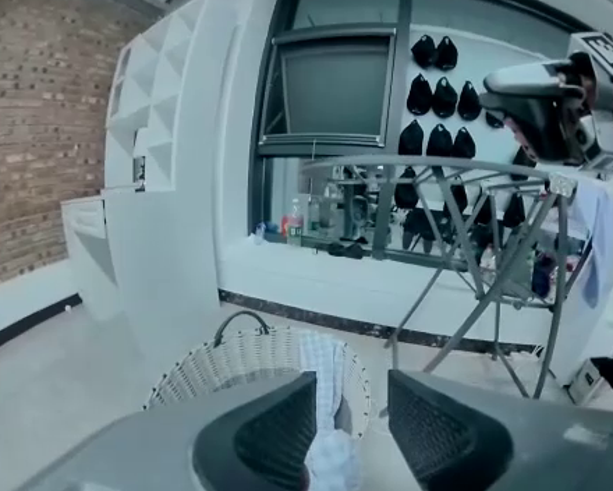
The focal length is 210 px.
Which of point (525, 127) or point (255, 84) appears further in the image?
point (255, 84)

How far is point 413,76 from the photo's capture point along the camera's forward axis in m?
1.037

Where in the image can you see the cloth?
(330,466)

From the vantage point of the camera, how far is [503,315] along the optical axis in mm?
788

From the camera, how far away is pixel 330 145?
1.266m

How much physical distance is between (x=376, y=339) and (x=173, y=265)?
1161 millimetres

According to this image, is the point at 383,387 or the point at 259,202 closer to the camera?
the point at 383,387

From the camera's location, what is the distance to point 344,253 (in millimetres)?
1315

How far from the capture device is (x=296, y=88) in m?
1.473

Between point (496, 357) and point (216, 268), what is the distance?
1.841m

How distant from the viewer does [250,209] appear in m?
1.545

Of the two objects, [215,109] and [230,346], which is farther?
[215,109]

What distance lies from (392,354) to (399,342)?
4.86 inches

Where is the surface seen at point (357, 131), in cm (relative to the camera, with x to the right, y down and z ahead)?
(33.4, -82.7, 140.9)

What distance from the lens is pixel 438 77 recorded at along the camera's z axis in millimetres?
983

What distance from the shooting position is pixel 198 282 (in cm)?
122.0

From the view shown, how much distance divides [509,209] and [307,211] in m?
1.427

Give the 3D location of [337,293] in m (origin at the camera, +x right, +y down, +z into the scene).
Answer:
(0.166, 0.262, 1.120)
